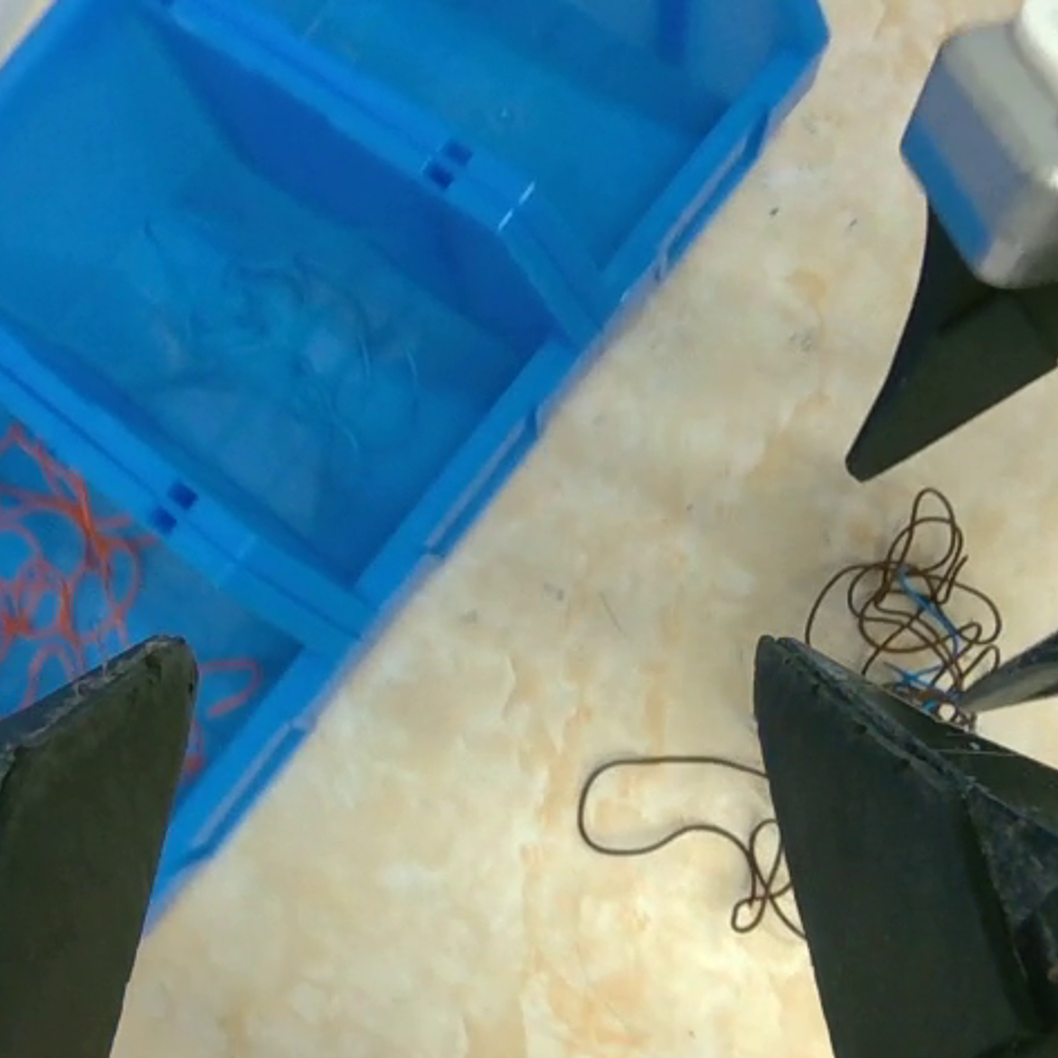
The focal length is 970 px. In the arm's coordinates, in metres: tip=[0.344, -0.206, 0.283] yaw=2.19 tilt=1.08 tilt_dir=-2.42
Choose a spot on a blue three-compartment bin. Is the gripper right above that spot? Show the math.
Blue three-compartment bin: pixel (260, 258)
Going straight down, the gripper lands at: (588, 707)
Error right in the picture ≈ -0.149 m
Error up in the picture ≈ 0.209 m
Picture right, in the arm's axes = (cos(yaw), sin(yaw)) = (cos(2.19), sin(2.19)) = (-0.580, 0.814)
Picture up, in the arm's axes = (-sin(yaw), cos(yaw)) = (-0.814, -0.580)
Move = error right * picture right + error up * picture up = -0.149 * (-0.580, 0.814) + 0.209 * (-0.814, -0.580) = (-0.084, -0.243) m
Goal = tip + move = (0.344, -0.206) + (-0.084, -0.243) = (0.260, -0.449) m
Distance to move = sqrt((-0.084)^2 + (-0.243)^2) = 0.257 m
Lined up (within 0.02 m)? 0.257 >= 0.02, so no
